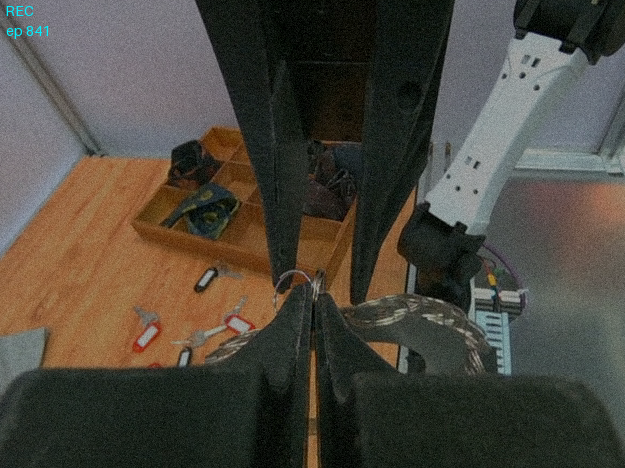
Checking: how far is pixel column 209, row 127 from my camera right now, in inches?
32.6 inches
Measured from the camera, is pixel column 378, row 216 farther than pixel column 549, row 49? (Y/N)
N
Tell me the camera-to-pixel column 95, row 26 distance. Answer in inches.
28.9 inches
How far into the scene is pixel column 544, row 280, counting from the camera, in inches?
22.0 inches
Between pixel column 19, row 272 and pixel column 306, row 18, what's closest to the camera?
Pixel column 306, row 18
